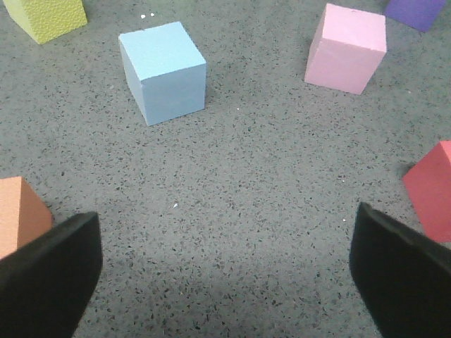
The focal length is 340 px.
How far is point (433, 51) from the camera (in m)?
0.43
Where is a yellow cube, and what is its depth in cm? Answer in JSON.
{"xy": [46, 19], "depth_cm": 36.1}
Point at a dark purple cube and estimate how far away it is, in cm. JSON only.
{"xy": [418, 14], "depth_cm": 44.0}
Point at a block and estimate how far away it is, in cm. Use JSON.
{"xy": [165, 66], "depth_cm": 28.9}
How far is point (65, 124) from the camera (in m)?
0.32
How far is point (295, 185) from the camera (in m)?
0.31
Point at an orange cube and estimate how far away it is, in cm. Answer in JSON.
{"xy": [25, 217], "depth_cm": 21.7}
